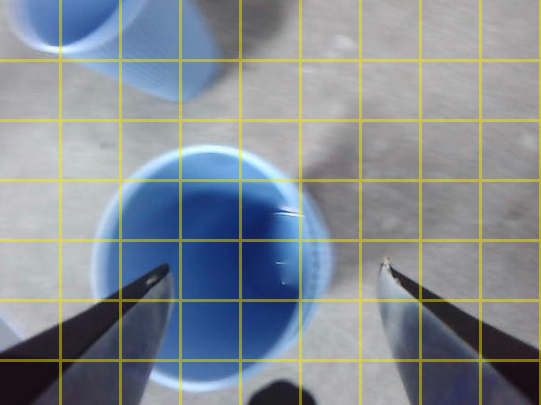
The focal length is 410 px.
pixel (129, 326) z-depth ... 10.0 cm
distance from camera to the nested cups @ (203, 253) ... 20.7 cm
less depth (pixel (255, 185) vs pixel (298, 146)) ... Pixel (255, 185)
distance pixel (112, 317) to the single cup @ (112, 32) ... 15.4 cm
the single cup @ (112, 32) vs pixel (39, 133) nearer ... The single cup @ (112, 32)
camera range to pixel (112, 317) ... 9.5 cm
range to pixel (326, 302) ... 25.2 cm
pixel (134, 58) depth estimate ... 22.3 cm
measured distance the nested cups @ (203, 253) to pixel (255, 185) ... 4.3 cm
